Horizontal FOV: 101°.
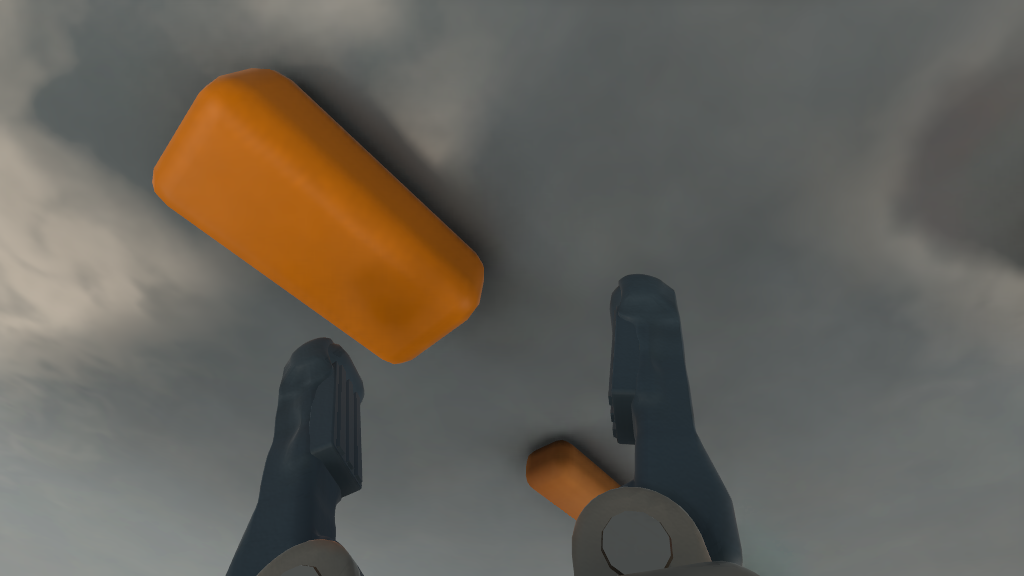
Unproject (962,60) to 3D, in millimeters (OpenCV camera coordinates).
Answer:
(129, -65, 122)

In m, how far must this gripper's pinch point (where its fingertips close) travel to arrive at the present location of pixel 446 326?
0.027

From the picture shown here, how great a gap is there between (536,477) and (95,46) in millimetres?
239

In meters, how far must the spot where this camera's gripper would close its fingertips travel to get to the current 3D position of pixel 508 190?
0.058

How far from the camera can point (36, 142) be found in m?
0.151

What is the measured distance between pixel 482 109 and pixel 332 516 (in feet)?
0.389

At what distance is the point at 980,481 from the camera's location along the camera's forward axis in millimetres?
231

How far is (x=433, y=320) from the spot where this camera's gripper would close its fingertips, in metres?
0.027

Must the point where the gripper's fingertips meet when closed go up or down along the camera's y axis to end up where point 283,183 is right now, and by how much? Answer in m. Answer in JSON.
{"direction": "up", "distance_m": 0.043}

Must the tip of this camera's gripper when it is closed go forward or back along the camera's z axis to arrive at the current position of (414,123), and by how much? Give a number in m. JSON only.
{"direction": "forward", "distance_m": 0.018}

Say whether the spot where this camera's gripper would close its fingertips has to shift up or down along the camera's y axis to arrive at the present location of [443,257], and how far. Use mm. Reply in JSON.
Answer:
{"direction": "up", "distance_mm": 24}

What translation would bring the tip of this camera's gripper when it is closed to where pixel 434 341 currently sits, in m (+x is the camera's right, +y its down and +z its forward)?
(-0.019, 0.005, 0.031)

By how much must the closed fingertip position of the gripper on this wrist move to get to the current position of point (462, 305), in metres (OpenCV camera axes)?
(-0.008, -0.008, 0.019)

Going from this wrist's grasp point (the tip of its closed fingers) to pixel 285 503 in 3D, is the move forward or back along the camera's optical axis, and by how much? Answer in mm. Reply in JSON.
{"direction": "back", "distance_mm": 44}

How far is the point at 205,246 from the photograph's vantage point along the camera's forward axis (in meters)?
0.172

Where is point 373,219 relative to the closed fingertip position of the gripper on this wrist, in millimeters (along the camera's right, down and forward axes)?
(-32, -34, 4)

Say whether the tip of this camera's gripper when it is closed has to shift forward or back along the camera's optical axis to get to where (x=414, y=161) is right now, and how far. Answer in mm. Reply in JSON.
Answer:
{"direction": "forward", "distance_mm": 26}

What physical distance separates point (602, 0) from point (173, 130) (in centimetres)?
14.7

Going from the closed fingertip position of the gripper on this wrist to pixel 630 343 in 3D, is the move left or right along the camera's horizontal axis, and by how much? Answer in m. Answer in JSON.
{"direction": "right", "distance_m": 0.035}

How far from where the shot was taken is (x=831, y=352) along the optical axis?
7.31 inches
